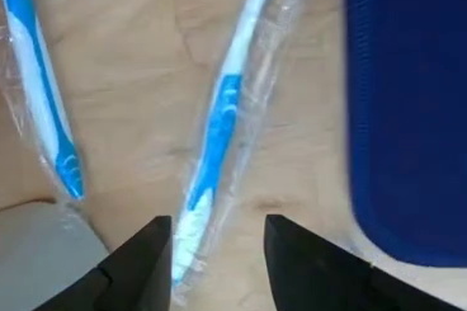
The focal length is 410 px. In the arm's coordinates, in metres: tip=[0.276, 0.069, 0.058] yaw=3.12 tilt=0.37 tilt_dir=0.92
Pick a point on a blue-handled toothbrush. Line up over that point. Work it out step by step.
Blue-handled toothbrush: at (216, 140)
Spot straight below the gripper: (239, 116)
Gap right in the picture ≈ -0.008 m
Gap up in the picture ≈ -0.011 m
Picture right, in the arm's axes = (cos(yaw), sin(yaw)) = (cos(3.12), sin(3.12)) = (-1.000, 0.022)
Picture up, in the arm's axes = (-sin(yaw), cos(yaw)) = (-0.022, -1.000)
Move = gap right × picture right + gap up × picture up = -0.008 × (-1.000, 0.022) + (-0.011) × (-0.022, -1.000) = (0.008, 0.011) m
Target = tip + move = (0.276, 0.069) + (0.008, 0.011) = (0.284, 0.080) m
Length of the move = √(0.008² + 0.011²) = 0.014 m
Lined up before moving (within 0.02 m)? 0.014 < 0.02, so yes
